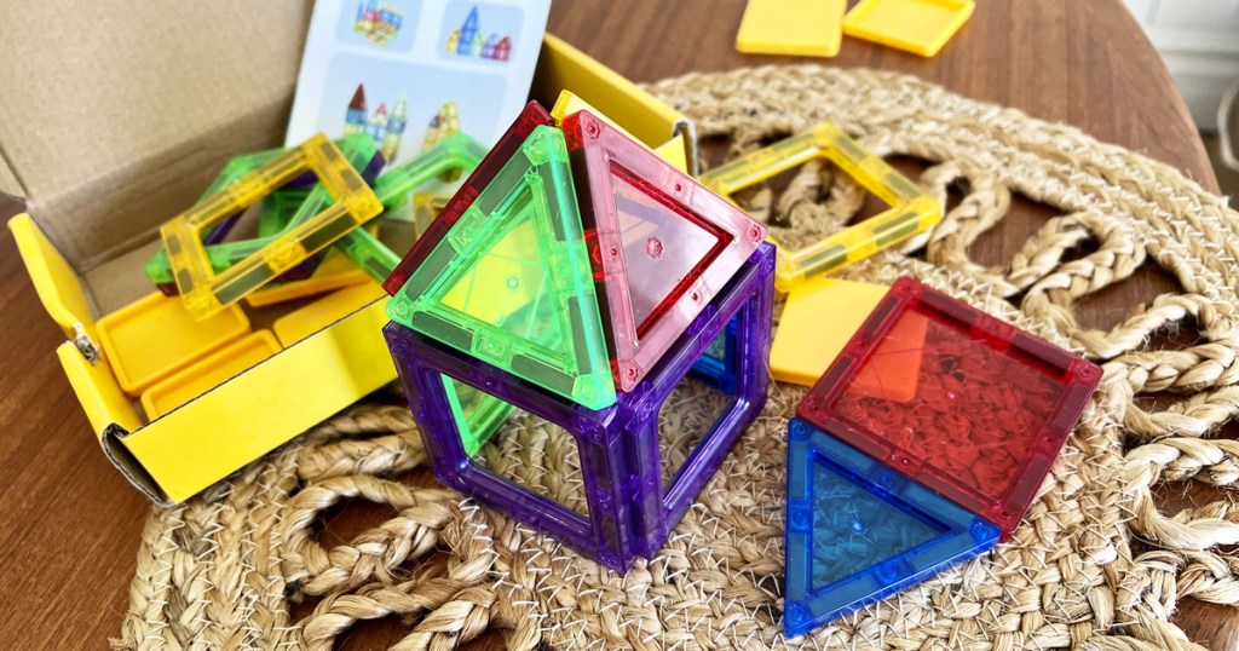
Input: Need the farther of the yellow square tile near x=819, y=327 and the green triangle tile near x=517, y=281 from the camera.
Output: The yellow square tile.
Input: Seen from the camera, which is farther off, point x=443, y=534 or point x=90, y=51?
Output: Point x=90, y=51.
Input: Depth difference? point x=355, y=36 vs. the blue triangle tile near x=863, y=530.
Output: Approximately 143 mm.
Input: Less than 600 mm from the camera: is that where point x=126, y=329 is? True or false?
Output: True.
